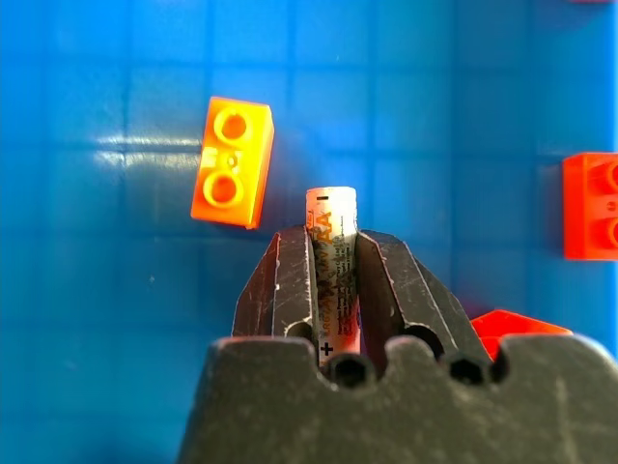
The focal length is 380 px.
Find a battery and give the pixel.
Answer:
(332,233)

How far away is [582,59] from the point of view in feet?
0.37

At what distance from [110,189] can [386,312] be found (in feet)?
0.27

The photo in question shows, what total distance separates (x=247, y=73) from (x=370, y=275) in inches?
2.67

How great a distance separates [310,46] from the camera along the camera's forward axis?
112 millimetres

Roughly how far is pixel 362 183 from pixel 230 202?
3.9 cm

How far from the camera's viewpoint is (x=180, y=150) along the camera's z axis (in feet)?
0.35

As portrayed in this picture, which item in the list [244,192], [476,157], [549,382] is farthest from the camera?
[476,157]

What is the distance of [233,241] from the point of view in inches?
4.09

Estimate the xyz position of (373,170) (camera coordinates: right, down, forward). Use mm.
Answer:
(20, -17, 108)

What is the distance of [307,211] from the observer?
0.342 ft

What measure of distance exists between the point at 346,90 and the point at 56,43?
3.33 inches

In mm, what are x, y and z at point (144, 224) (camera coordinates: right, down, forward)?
(-45, -2, 106)

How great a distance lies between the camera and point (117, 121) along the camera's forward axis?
108mm

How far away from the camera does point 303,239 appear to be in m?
0.10

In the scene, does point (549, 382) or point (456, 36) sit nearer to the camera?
point (549, 382)

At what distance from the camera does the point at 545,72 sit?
0.367ft

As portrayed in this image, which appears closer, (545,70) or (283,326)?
(283,326)
